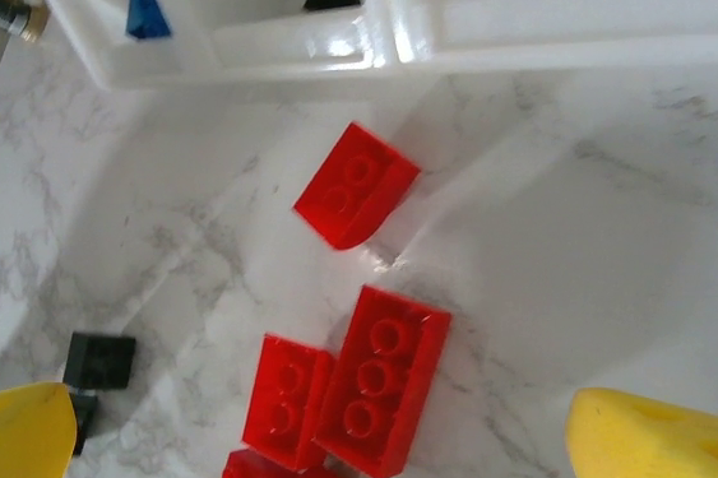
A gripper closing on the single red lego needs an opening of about 1.4 in.
